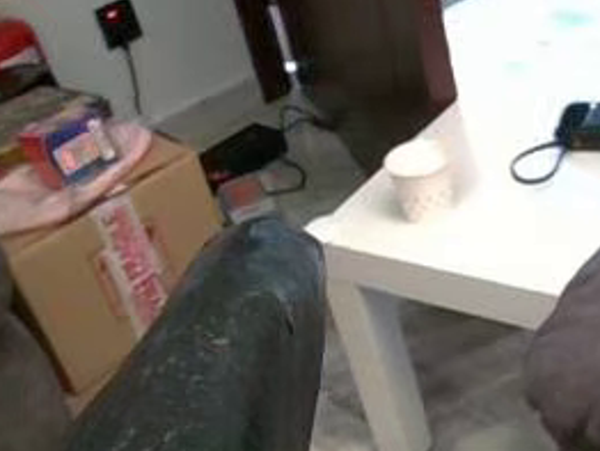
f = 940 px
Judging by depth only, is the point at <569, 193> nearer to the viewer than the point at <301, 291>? No.
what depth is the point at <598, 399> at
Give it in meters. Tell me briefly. Close to 0.406 m.
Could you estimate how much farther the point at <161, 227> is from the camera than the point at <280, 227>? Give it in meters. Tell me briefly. Looks like 0.912 m.
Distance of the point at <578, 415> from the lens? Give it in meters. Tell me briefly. Close to 0.416 m.
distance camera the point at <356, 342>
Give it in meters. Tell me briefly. That's 0.995 m.
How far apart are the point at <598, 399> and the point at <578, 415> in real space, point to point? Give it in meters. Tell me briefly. Roughly 0.015 m.
